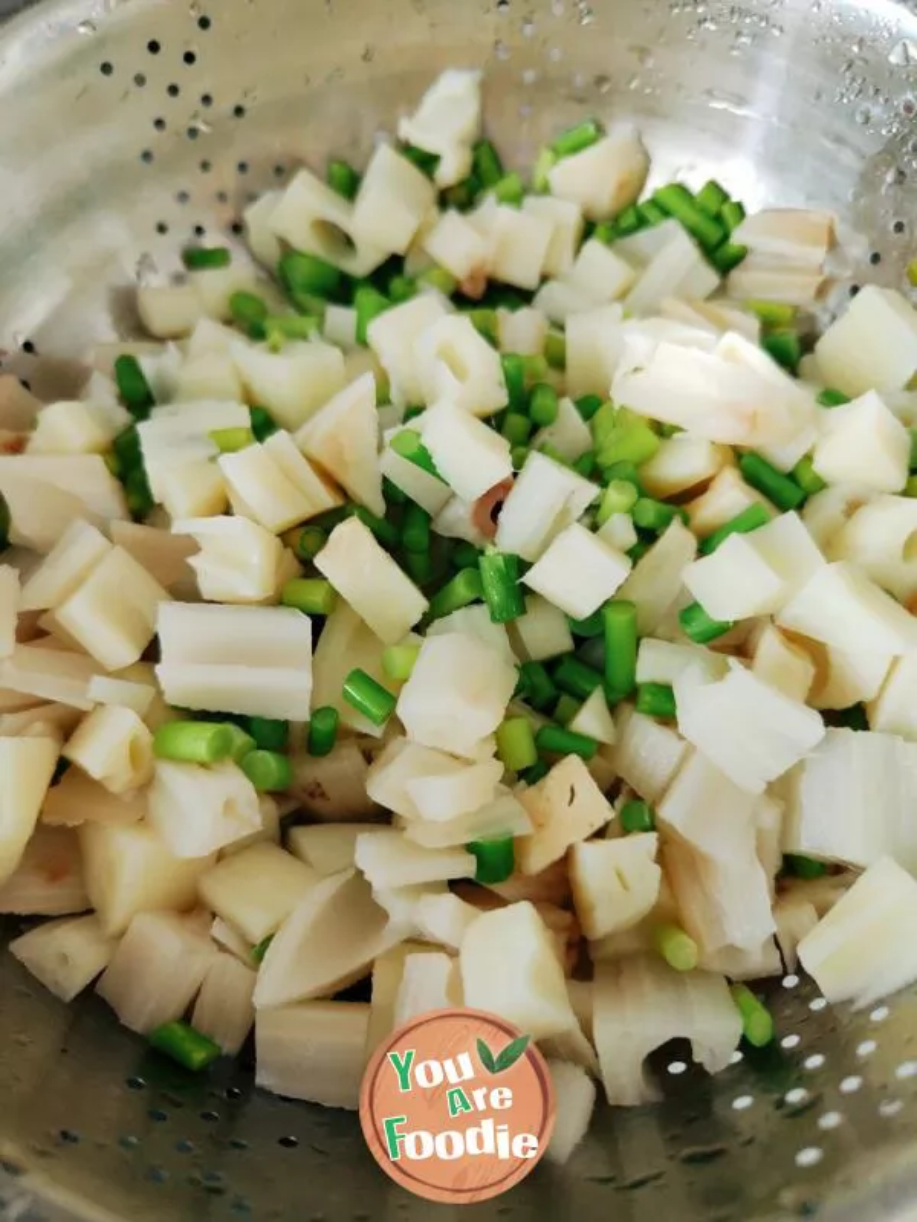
<question>Find the depth of the white lotus root cube at pixel x=746, y=726. Answer in centimeters.</question>
<answer>24.2</answer>
<question>How far is the green vegetable piece at pixel x=621, y=646 from where the picture was taken? Answer in centimeters.</question>
<answer>25.3</answer>
<question>open gripper how much for the green vegetable piece at pixel x=621, y=646? Answer in centimeters.</question>
<answer>0.4</answer>
<question>Please estimate the real-world length of the green vegetable piece at pixel x=621, y=646, taking its longest visible dimension. Answer in centimeters.</question>
<answer>1.4</answer>
<question>Whats the length of the white lotus root cube at pixel x=746, y=726
Answer in centimeters.</question>
<answer>2.0</answer>
<question>Ignore everything else; how wide is the white lotus root cube at pixel x=746, y=726? Answer in centimeters.</question>
<answer>1.4</answer>
<question>How long would a straight line from the white lotus root cube at pixel x=746, y=726 to the green vegetable piece at pixel x=621, y=646 be? Answer in centimeters.</question>
<answer>2.2</answer>
